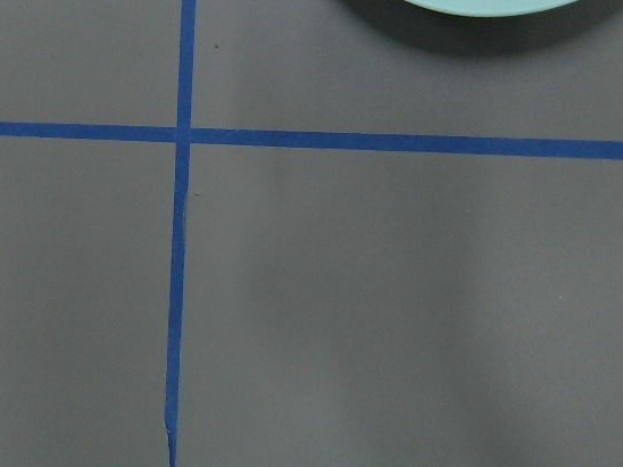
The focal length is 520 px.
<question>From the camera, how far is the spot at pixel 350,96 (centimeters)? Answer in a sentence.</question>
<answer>Measured from the camera, the spot at pixel 350,96 is 32.1 centimeters away.</answer>
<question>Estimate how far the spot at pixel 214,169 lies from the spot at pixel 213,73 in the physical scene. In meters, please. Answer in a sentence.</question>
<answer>Measured in 3D, the distance from the spot at pixel 213,73 to the spot at pixel 214,169 is 0.063 meters.</answer>
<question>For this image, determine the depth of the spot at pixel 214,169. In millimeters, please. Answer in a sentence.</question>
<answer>Measured from the camera, the spot at pixel 214,169 is 344 millimeters away.</answer>
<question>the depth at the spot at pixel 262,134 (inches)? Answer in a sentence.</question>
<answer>Looking through the camera, the spot at pixel 262,134 is about 13.2 inches away.</answer>
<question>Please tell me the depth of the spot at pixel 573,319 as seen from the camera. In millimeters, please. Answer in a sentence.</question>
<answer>From the viewpoint of this photo, the spot at pixel 573,319 is 308 millimeters away.</answer>
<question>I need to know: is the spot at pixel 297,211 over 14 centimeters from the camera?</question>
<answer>Yep.</answer>
